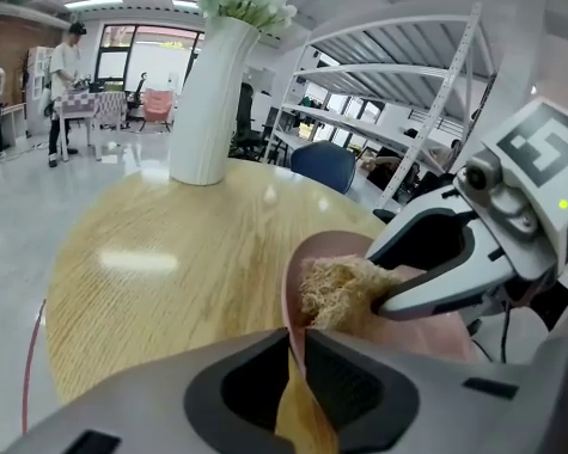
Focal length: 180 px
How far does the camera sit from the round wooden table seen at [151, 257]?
0.140 m from the camera.
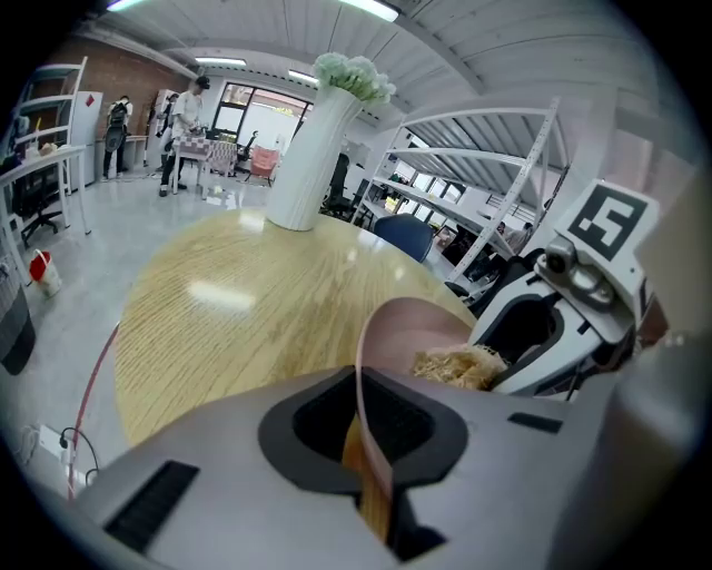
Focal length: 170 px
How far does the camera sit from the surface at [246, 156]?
3.512 m from the camera.
